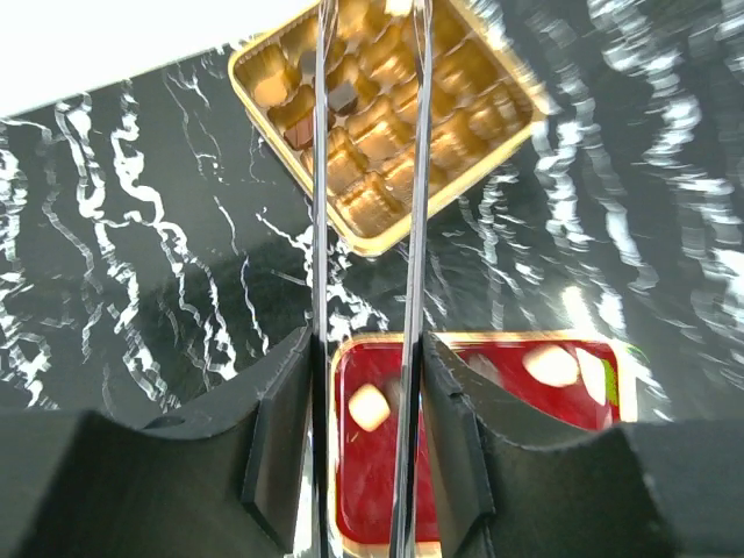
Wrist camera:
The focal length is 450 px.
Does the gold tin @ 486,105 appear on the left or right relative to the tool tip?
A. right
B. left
A.
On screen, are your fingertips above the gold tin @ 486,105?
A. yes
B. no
B.
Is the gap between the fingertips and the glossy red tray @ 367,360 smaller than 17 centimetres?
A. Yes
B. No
B.
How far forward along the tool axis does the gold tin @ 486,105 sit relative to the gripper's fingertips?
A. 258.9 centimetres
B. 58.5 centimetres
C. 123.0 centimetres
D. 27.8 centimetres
D.
